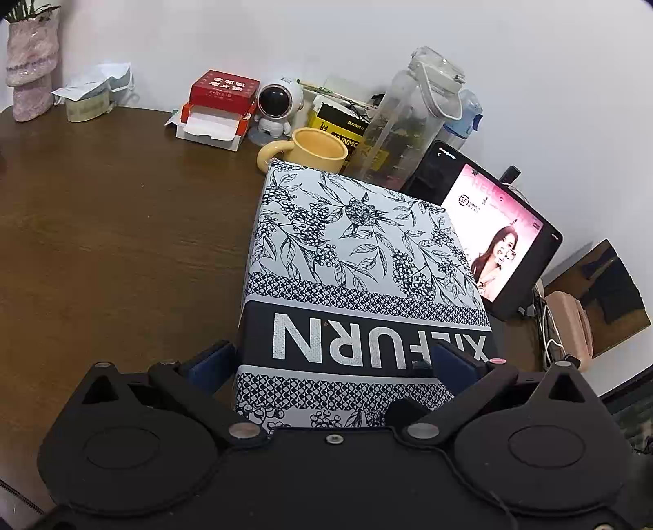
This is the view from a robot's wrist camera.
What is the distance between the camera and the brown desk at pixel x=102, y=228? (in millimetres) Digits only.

291

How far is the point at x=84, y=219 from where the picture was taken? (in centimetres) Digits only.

28.4

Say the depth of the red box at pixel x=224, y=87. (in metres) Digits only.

0.420

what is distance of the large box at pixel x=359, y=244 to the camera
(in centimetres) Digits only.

18.1

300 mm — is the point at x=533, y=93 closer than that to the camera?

No.

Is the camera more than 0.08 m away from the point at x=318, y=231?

Yes.

